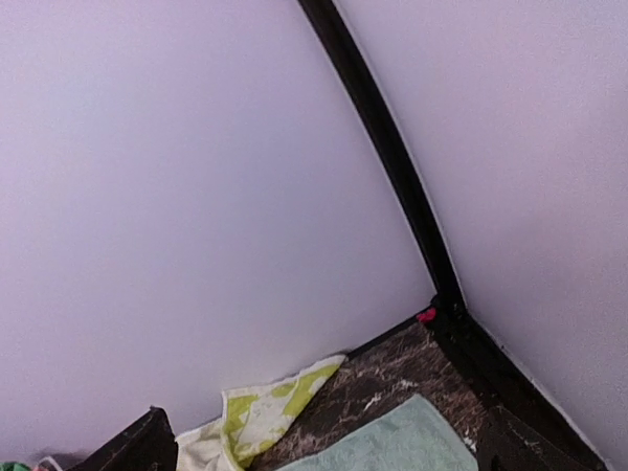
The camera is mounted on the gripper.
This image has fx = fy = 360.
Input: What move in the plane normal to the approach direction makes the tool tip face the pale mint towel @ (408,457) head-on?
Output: Shift it 8.9cm to the right and 25.9cm down.
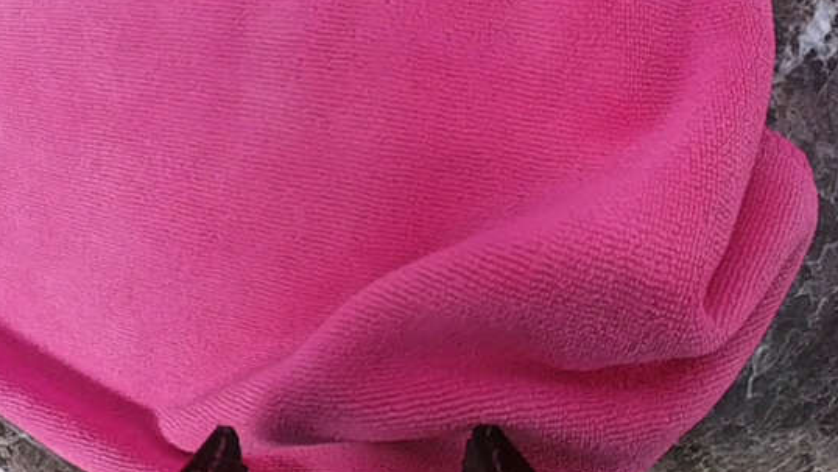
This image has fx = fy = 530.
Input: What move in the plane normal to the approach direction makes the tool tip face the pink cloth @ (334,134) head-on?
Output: Shift it 0.4cm to the left and 4.9cm up.
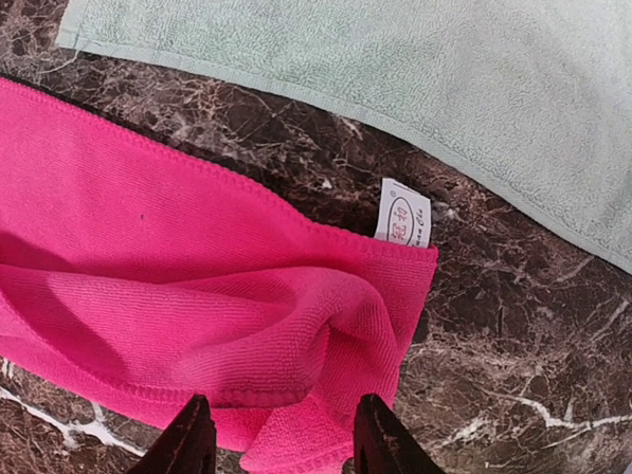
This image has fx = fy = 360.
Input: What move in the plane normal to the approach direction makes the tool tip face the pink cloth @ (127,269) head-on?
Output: Shift it 7.0cm to the left and 0.5cm up.
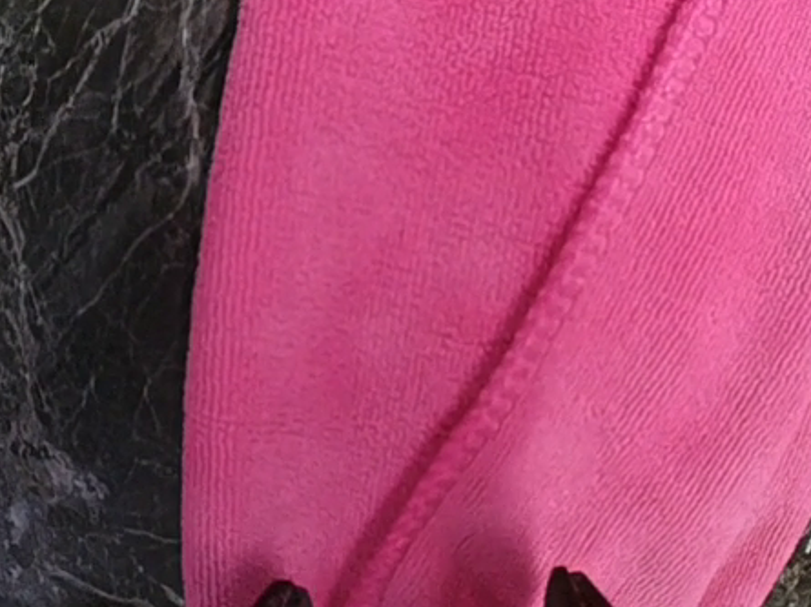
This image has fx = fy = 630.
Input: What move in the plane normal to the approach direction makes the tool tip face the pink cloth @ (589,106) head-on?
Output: Shift it 2.4cm to the right and 7.3cm up.
